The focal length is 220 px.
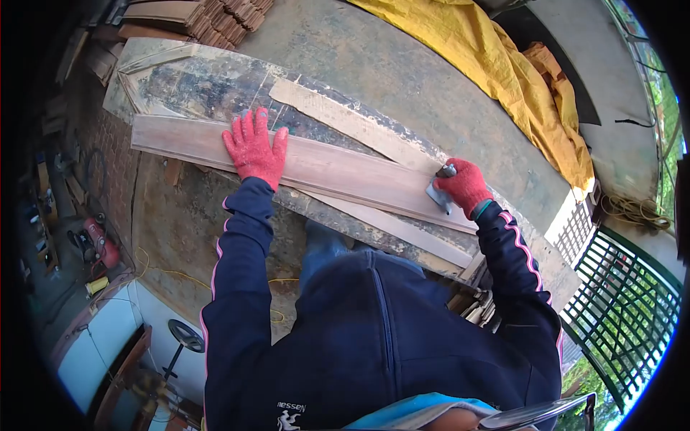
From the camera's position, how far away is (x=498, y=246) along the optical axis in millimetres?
317

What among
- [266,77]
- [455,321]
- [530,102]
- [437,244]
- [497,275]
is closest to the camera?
[455,321]

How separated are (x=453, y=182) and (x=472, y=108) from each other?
1040mm

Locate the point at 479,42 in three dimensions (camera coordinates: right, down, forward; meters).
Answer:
(0.713, -0.966, 0.845)

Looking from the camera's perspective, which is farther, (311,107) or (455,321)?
(311,107)

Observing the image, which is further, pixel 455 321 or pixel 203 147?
pixel 203 147

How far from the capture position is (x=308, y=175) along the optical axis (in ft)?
1.41

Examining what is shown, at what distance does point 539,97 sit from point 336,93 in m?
1.45

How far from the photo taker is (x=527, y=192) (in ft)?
4.39

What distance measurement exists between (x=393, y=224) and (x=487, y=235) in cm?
21.5

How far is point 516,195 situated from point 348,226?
4.814 feet

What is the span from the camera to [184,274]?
4.160ft

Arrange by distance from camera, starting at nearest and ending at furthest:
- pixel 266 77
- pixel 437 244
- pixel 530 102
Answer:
pixel 266 77 < pixel 437 244 < pixel 530 102

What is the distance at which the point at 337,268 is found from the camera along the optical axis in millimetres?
394

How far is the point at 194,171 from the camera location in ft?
3.54

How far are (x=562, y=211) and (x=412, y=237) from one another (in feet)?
6.91

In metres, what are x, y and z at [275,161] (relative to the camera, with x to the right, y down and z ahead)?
(-0.147, -0.091, 0.381)

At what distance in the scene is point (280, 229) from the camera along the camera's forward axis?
4.064 ft

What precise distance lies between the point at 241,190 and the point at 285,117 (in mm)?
171

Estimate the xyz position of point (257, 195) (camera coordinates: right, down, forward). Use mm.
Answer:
(-171, -26, 358)

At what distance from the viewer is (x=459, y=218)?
1.615ft

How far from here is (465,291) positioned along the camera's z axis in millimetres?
808

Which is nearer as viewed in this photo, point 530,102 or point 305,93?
point 305,93
